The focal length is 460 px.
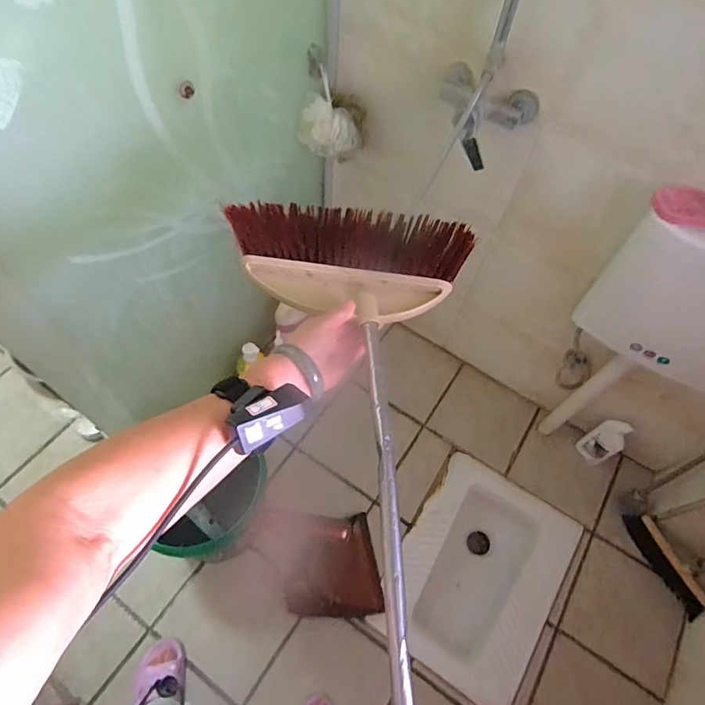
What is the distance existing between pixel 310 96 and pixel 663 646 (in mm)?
1701

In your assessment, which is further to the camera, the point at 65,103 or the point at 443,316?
the point at 443,316

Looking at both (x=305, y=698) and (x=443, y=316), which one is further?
(x=443, y=316)

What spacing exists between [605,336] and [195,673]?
132.2 centimetres

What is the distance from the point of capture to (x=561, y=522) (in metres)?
1.388

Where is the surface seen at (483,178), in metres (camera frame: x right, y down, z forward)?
(0.317, -0.418, 1.103)

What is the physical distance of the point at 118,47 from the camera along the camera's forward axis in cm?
68.7

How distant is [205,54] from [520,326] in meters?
1.040

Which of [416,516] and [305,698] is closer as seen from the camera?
[305,698]

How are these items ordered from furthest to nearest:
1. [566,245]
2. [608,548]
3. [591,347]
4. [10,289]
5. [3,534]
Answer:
[608,548] → [591,347] → [566,245] → [10,289] → [3,534]

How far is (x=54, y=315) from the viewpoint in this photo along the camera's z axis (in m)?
0.869

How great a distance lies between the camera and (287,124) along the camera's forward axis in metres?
1.114

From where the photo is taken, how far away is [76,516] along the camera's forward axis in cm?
29.9

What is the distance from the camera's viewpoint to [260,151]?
1.085 m

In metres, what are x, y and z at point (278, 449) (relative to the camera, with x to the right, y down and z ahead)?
(-0.230, 0.305, 1.444)

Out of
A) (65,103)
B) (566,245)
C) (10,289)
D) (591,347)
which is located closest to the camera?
(65,103)

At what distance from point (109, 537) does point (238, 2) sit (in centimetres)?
89.8

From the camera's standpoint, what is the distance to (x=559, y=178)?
3.292ft

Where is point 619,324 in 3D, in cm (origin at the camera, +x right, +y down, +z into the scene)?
(61.7, -6.5, 104.5)

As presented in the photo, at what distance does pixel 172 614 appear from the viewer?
4.008ft

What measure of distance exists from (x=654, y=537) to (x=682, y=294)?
847mm

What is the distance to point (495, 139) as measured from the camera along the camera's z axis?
101.3 cm

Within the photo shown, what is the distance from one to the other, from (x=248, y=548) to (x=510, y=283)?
1.053 metres
